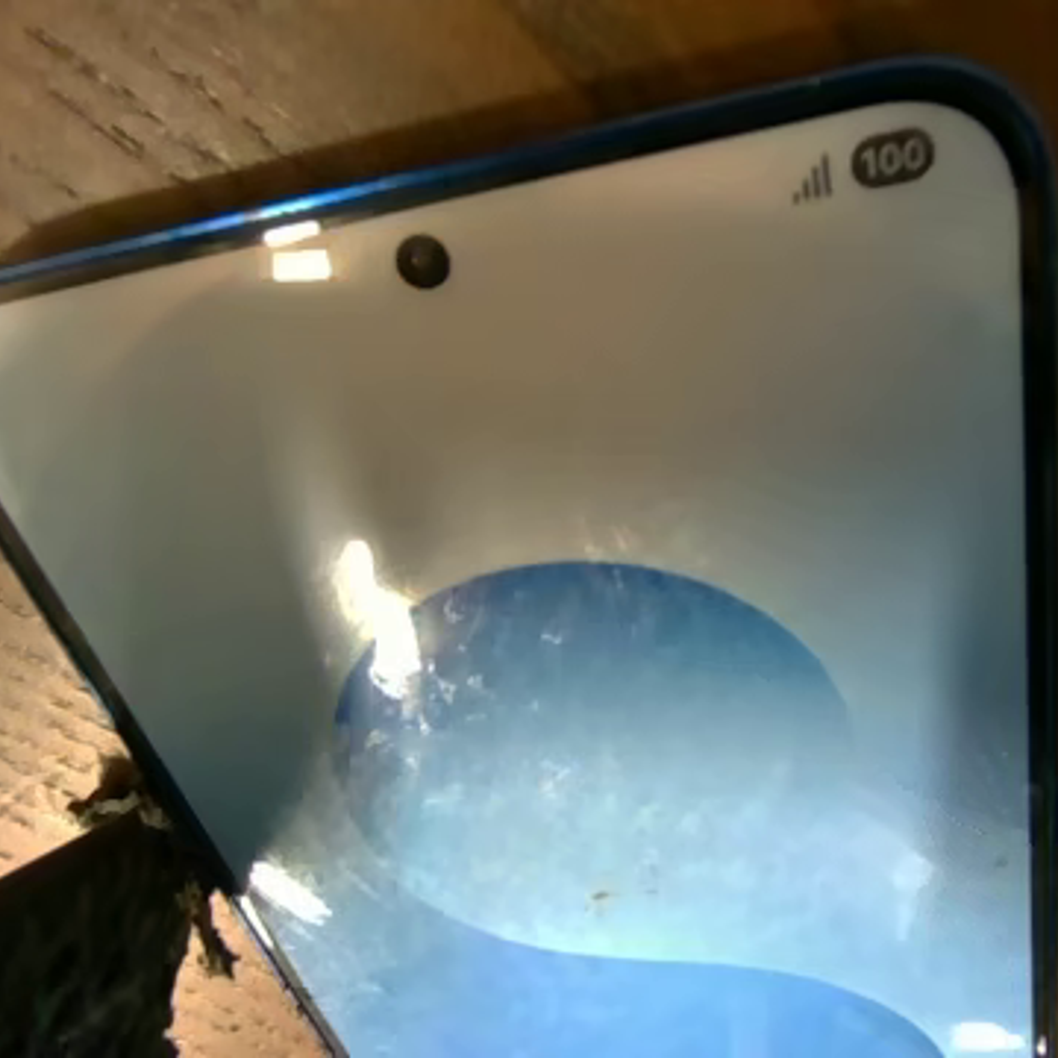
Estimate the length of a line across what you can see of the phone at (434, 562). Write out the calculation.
Real size: about 8.2 cm
Endpoints: (15, 568), (1055, 555)
Apparent size = sqrt((1055 - 15)^2 + (568 - 555)^2) = 1040 px
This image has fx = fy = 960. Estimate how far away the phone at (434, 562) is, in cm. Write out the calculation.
Depth = focal length * real size / apparent size = 960 * 8.2 / 1040 = 7.6 cm
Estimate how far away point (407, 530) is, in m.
0.07
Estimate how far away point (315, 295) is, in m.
0.06
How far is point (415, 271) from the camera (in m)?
0.06
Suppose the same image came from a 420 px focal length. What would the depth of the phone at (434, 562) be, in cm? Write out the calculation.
Depth = focal length * real size / apparent size = 420 * 8.2 / 1040 = 3.3 cm
